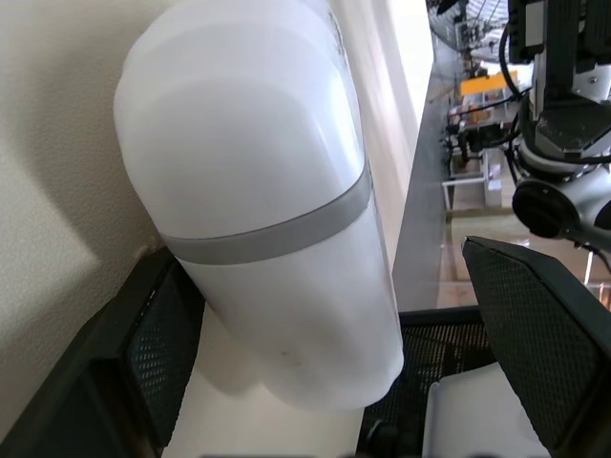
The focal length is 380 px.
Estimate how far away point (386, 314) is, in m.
0.089
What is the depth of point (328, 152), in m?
0.062
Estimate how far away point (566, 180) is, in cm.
32.3
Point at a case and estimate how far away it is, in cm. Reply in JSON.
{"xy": [258, 192], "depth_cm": 6.2}
